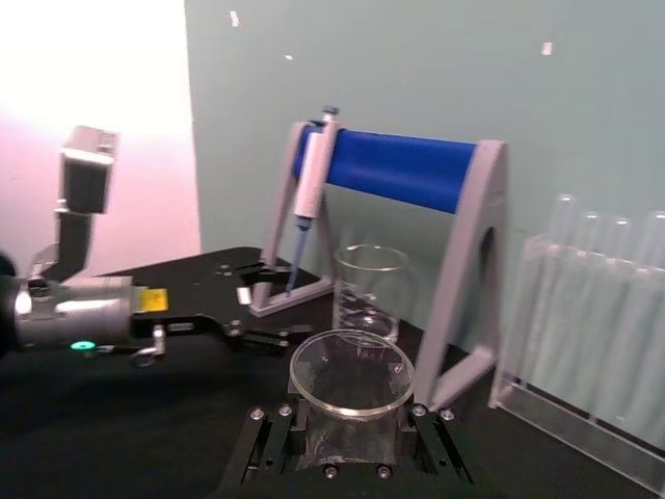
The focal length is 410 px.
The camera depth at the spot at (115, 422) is 388 mm.
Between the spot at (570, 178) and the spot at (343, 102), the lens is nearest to the spot at (570, 178).
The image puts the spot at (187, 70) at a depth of 920 mm.
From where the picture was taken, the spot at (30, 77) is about 747 mm away.
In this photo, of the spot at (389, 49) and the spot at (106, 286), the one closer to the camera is the spot at (106, 286).
